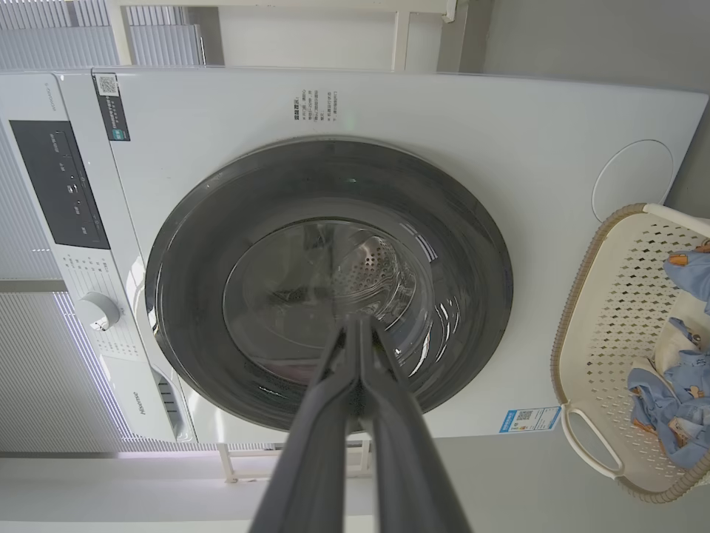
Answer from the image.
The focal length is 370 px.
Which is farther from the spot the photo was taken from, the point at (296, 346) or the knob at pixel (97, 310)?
the point at (296, 346)

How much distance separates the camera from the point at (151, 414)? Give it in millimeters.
approximately 579 millimeters

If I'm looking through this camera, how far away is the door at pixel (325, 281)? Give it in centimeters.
approximately 51.9 centimeters

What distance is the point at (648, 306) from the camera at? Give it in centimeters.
approximately 47.2 centimeters

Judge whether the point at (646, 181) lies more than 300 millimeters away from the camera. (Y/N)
Y

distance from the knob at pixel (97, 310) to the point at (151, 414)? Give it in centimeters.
approximately 21.4 centimeters

